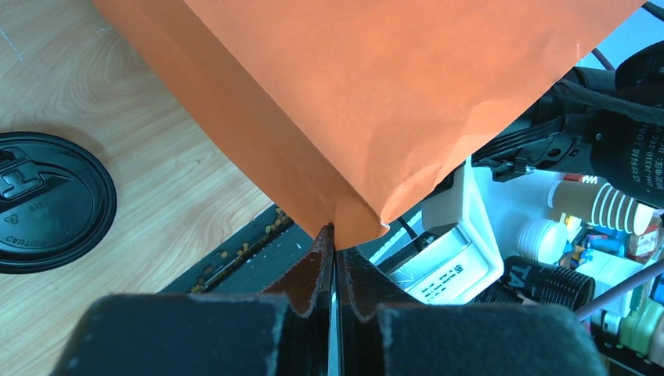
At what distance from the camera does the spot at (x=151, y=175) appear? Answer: approx. 28.6 centimeters
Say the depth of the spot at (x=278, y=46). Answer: approx. 10.6 centimeters
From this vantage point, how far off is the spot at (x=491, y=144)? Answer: approx. 16.8 centimeters
